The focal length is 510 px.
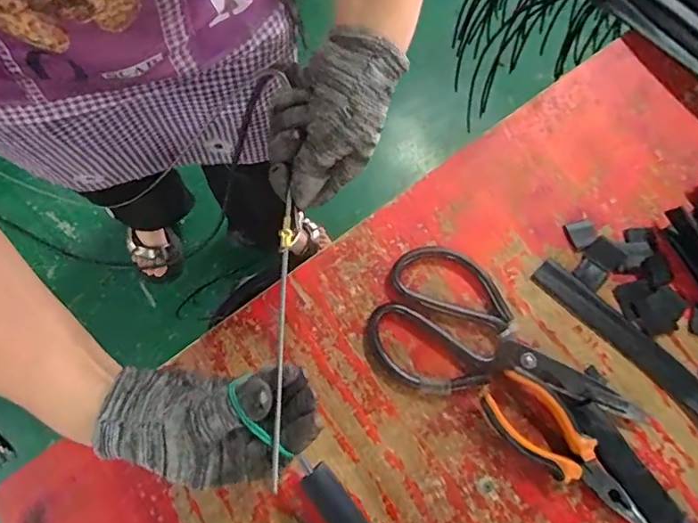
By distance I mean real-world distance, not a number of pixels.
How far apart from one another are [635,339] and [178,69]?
0.488 m

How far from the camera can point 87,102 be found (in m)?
0.496

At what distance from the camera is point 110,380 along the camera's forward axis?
0.315 meters

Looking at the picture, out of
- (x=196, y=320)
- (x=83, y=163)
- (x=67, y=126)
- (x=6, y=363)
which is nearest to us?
(x=6, y=363)

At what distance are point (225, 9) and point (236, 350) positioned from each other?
1.061 feet

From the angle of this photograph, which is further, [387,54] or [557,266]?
[557,266]

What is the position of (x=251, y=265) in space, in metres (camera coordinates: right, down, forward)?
(-0.229, 0.009, 1.170)

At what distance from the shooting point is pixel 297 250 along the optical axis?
1.154m

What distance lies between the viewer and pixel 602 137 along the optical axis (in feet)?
1.618

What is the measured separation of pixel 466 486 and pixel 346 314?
16.3cm

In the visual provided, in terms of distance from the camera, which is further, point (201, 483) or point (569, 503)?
point (569, 503)

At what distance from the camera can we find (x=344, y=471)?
41.0 centimetres

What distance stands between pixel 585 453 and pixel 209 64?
19.23 inches

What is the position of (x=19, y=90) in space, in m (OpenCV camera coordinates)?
(-0.311, -0.161, 0.449)

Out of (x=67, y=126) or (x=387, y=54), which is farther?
(x=67, y=126)

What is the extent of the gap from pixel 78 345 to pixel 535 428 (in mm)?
349

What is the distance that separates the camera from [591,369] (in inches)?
17.45

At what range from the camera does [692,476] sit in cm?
43.2

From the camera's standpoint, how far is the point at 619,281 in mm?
459

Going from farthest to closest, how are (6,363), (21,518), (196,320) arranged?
(196,320)
(21,518)
(6,363)

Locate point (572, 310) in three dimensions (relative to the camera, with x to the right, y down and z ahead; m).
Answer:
(0.191, 0.041, 0.452)

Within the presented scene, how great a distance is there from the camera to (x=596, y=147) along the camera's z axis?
49.1cm

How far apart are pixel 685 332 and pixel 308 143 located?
36.6 cm
